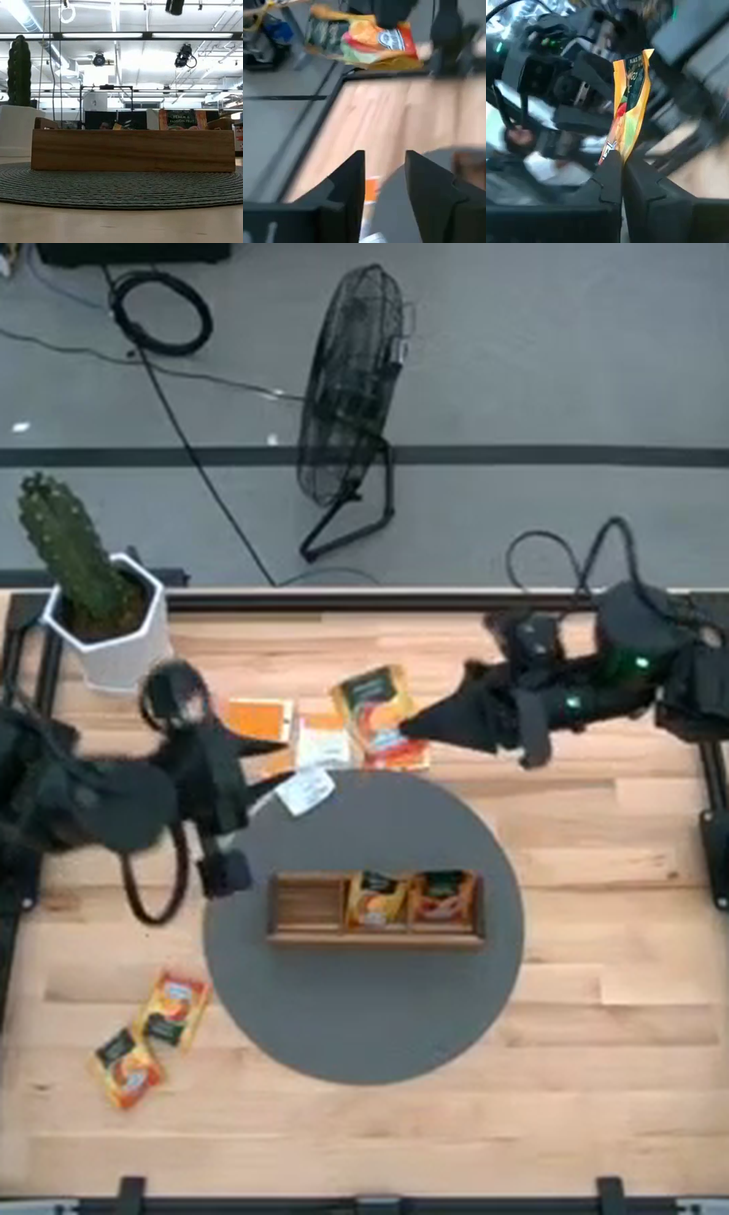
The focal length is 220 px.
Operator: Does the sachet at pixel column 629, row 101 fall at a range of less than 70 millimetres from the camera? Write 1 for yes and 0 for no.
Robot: 0
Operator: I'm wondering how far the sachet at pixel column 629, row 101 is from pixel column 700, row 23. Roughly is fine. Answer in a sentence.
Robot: The 3D distance between pixel column 700, row 23 and the sachet at pixel column 629, row 101 comes to 905 millimetres.
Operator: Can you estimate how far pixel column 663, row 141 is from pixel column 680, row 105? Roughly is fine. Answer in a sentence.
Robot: The distance from pixel column 680, row 105 to pixel column 663, row 141 is 272 millimetres.
